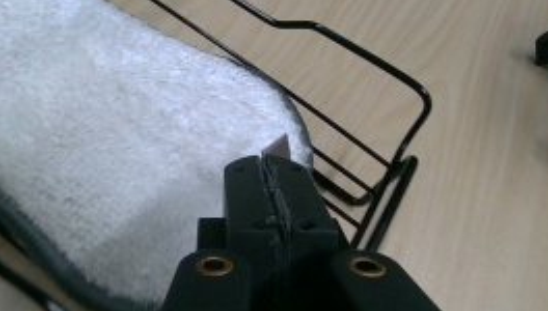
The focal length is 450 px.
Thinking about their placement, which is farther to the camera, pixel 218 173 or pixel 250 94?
pixel 250 94

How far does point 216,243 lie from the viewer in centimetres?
8.5

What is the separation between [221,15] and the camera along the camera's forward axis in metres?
0.26

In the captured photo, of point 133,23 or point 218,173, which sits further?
point 133,23

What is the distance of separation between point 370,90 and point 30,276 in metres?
0.20

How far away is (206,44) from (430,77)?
146 mm

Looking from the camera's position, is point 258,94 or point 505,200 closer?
point 258,94

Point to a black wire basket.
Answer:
[364, 52]

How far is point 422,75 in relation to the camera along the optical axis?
0.966 feet

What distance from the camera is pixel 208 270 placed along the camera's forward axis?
0.237ft

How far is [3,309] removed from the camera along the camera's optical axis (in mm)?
134

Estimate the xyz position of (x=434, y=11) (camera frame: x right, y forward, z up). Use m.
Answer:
(0.117, 0.348, 0.106)

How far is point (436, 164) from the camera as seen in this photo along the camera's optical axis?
25.1 centimetres

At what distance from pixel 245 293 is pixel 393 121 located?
8.25 inches

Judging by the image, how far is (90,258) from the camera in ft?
0.35

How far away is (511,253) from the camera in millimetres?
233

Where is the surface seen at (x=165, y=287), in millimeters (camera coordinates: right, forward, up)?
(-28, 112, -34)

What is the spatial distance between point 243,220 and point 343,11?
25.2 cm
